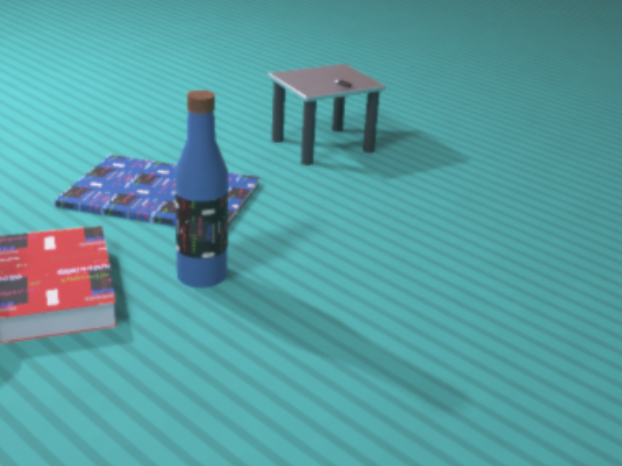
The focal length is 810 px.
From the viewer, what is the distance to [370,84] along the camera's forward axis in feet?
4.282

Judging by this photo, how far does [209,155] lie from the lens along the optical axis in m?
0.913

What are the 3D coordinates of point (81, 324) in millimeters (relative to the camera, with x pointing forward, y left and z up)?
(899, 242, -95)

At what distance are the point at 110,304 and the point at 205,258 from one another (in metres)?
0.122

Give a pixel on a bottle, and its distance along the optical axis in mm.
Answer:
[201,199], 925 mm

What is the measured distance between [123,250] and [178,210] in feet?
0.461

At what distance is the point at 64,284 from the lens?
0.921 m

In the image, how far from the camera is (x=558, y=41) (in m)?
2.060

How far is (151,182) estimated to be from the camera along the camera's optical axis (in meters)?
1.194

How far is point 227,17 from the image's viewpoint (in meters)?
2.072

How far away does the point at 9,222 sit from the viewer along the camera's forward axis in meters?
1.100

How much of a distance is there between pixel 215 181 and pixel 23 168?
45.4 centimetres

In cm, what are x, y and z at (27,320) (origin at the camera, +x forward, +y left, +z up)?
(87.8, 29.1, -8.8)

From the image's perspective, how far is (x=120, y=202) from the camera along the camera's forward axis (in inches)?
44.78

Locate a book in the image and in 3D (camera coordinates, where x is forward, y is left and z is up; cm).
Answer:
(141, 191), at (117.0, 23.7, 6.1)

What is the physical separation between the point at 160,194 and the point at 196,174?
26.4cm
